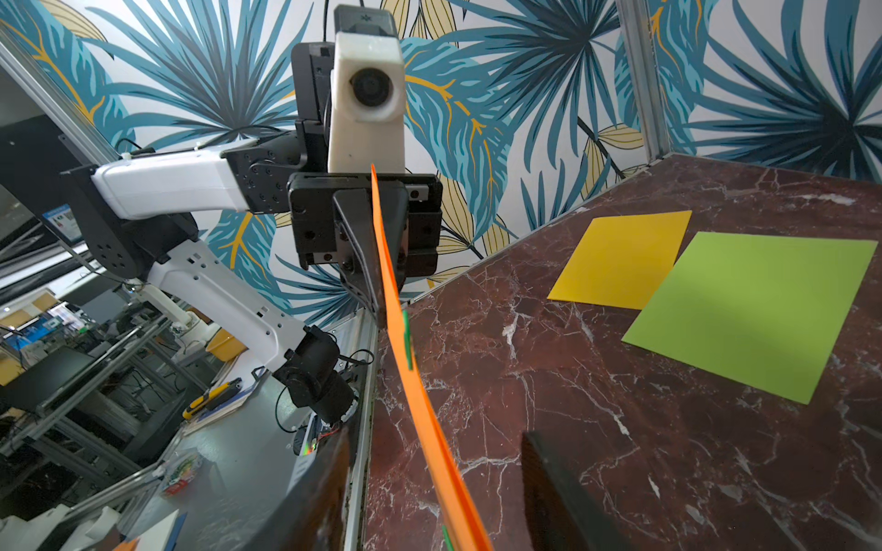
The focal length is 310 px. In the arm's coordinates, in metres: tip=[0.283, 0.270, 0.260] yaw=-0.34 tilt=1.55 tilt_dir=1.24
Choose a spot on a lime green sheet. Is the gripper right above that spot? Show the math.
Lime green sheet: pixel (754, 313)
Where the gripper would land: below the picture
Offset right in the picture ≈ 0.258 m
Offset up in the picture ≈ 0.209 m
Picture right, in the arm's axes = (cos(yaw), sin(yaw)) = (cos(-0.34), sin(-0.34)) = (0.943, -0.333)
Picture up, in the arm's axes = (-sin(yaw), cos(yaw)) = (0.333, 0.943)
Move = offset right × picture right + offset up × picture up = 0.258 × (0.943, -0.333) + 0.209 × (0.333, 0.943) = (0.313, 0.111) m
Target = tip + move = (0.283, 0.270) + (0.313, 0.111) = (0.596, 0.381) m
Distance to move = √(0.313² + 0.111²) = 0.332 m
Lined up (within 0.02 m)? 0.332 ≥ 0.02, so no
